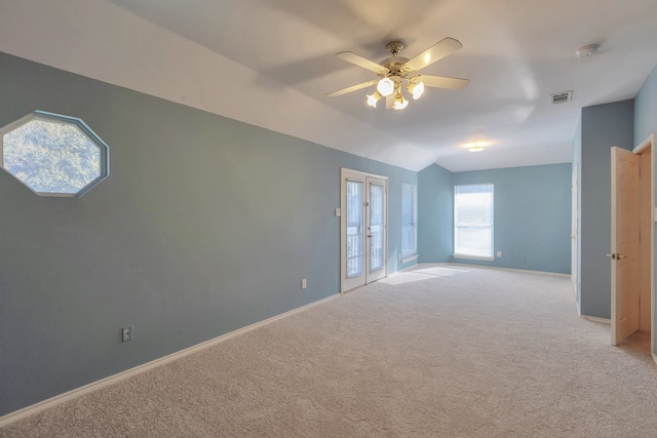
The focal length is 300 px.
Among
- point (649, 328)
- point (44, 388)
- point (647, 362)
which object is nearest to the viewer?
point (44, 388)

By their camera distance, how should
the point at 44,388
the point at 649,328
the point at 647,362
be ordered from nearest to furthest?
1. the point at 44,388
2. the point at 647,362
3. the point at 649,328

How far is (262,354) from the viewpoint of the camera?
2.87 metres

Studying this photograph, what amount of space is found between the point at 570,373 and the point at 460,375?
3.05 feet

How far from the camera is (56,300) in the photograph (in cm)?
214

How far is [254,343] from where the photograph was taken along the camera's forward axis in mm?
3111

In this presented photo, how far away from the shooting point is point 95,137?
232cm

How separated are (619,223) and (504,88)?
5.89 ft

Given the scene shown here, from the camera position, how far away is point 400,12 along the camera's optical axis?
2012 mm

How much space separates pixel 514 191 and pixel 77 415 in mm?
8112

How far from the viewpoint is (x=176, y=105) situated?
2.79m

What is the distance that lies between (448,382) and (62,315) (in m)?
2.94

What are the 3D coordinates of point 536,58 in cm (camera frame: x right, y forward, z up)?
(182, 263, 140)

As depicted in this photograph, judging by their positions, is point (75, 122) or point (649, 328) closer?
point (75, 122)

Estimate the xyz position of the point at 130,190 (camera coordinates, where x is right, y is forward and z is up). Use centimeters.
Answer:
(-166, 251, 24)

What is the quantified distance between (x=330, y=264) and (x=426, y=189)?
4.03 m

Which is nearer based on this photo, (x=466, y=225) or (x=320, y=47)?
(x=320, y=47)

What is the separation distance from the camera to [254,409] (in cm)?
206

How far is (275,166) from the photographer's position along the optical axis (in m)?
3.79

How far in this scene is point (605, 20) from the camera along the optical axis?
6.86 ft

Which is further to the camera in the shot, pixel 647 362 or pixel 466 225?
pixel 466 225

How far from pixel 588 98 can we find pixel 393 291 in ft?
12.0

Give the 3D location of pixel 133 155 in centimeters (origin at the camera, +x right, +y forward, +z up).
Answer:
(-164, 252, 54)
